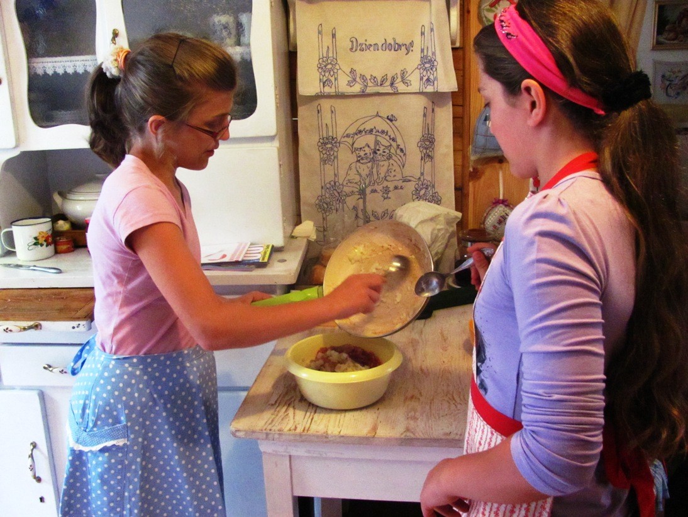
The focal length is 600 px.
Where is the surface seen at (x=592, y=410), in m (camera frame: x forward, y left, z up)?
(0.55, -0.23, -0.14)

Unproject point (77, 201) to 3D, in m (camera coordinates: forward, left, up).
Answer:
(1.70, 0.76, 0.16)

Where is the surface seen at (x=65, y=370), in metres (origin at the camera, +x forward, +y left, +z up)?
(1.46, 0.69, -0.27)

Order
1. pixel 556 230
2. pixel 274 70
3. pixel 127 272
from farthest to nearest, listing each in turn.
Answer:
1. pixel 274 70
2. pixel 127 272
3. pixel 556 230

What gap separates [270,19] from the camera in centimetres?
142

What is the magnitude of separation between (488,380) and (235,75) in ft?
2.11

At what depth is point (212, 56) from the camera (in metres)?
0.95

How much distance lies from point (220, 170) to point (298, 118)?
366 mm

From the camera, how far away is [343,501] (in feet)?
6.05

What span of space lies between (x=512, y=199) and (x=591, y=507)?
3.85 feet

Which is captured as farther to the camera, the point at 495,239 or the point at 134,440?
the point at 495,239

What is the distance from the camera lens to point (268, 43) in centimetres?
142

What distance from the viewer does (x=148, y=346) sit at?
101cm

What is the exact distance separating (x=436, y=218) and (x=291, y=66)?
631mm

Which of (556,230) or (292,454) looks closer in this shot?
(556,230)

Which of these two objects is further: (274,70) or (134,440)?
(274,70)

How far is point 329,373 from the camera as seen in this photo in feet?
3.15

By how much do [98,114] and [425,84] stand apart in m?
0.96

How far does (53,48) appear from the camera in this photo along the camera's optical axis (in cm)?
152

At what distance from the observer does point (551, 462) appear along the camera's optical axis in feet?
1.85

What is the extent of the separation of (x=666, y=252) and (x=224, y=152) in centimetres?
112

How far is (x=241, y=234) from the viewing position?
1.55 meters

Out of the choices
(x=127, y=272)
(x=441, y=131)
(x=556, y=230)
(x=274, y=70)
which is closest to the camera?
(x=556, y=230)
